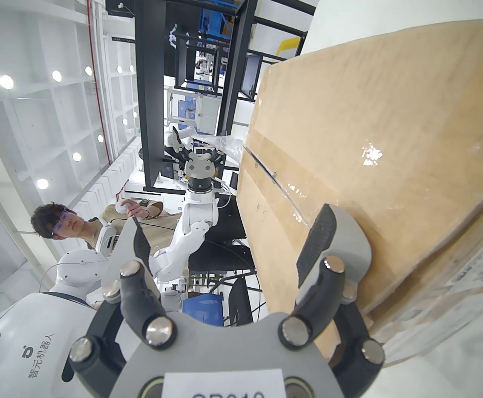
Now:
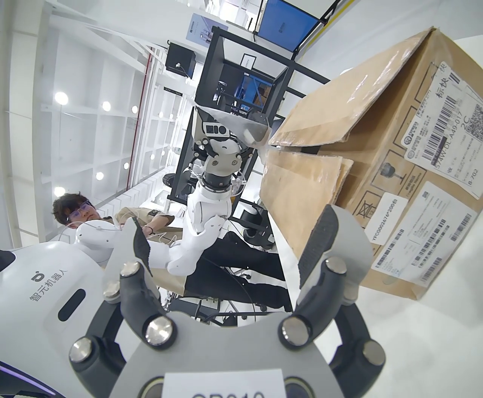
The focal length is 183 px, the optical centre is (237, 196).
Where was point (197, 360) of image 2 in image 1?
on the gripper
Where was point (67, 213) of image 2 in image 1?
[50, 227]
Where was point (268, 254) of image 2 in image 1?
hidden
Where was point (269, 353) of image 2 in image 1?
on the gripper
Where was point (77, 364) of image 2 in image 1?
on the gripper
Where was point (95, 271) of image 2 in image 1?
[82, 318]
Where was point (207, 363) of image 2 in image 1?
on the gripper
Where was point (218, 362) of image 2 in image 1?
on the gripper
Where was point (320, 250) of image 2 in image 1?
on the gripper
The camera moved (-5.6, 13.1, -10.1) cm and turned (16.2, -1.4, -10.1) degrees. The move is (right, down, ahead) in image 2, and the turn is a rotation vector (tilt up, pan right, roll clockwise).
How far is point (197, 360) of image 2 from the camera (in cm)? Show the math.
Same point in image 1: it moves with the camera, so can't triangulate
Depth by eye: about 5.1 cm
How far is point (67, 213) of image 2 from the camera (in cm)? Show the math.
Same point in image 1: (50, 227)
Lens distortion: too large to triangulate
Depth by eye: about 96.9 cm
